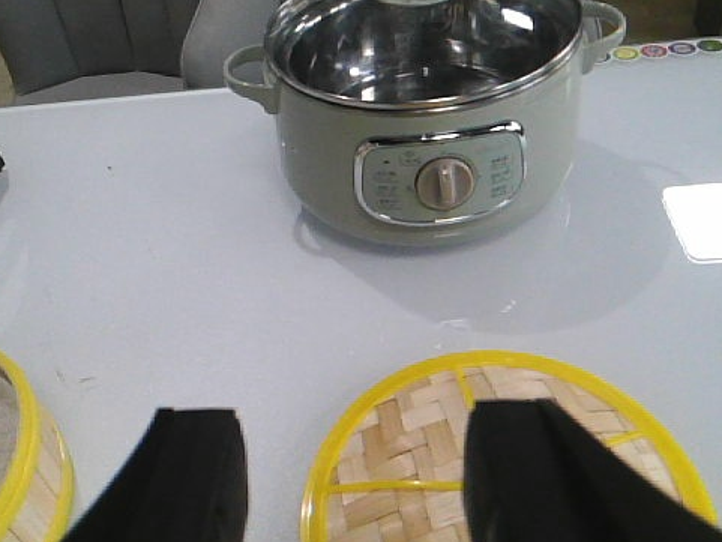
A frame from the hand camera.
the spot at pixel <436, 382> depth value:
47.0 cm
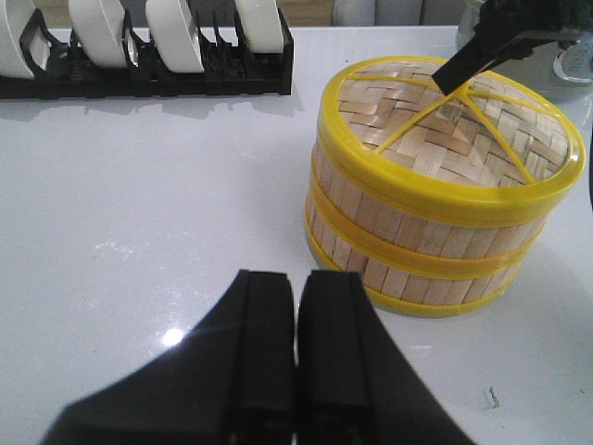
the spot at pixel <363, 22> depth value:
93.9 cm
